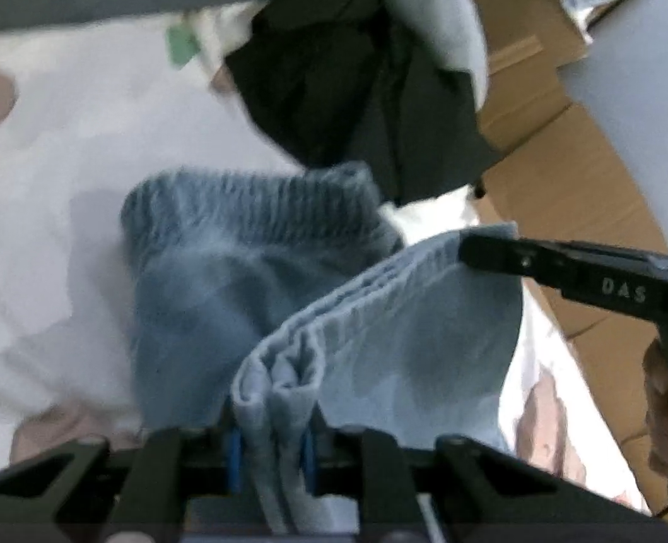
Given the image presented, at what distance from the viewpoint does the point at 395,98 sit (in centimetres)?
34.7

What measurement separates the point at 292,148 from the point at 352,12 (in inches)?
5.24

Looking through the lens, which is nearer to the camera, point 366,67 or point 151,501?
point 151,501

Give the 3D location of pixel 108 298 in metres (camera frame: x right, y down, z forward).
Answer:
(-0.116, 0.014, 0.222)

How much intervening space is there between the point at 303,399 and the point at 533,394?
0.353 m

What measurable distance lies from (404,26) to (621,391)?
2.155 feet

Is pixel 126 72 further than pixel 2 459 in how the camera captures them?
Yes

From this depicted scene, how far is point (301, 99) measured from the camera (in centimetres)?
33.1

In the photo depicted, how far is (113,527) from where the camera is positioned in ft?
0.194

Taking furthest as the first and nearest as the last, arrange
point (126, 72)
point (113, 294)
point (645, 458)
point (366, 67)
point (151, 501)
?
point (645, 458)
point (366, 67)
point (126, 72)
point (113, 294)
point (151, 501)

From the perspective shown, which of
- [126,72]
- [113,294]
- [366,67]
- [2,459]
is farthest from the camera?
[366,67]

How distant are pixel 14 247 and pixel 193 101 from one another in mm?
162

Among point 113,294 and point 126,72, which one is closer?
point 113,294

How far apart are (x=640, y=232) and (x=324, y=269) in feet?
2.077

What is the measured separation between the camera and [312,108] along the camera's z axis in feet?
1.098

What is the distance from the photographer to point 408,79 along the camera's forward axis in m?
0.347

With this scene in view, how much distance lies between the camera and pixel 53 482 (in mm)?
70

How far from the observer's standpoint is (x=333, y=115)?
34.1 cm

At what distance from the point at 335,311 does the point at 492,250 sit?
0.298ft

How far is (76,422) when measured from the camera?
19.2cm

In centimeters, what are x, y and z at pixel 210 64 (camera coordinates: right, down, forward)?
(-9.0, -15.9, 32.4)

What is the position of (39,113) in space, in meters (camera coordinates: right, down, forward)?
(-0.178, -0.100, 0.236)

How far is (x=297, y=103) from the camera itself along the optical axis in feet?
1.086
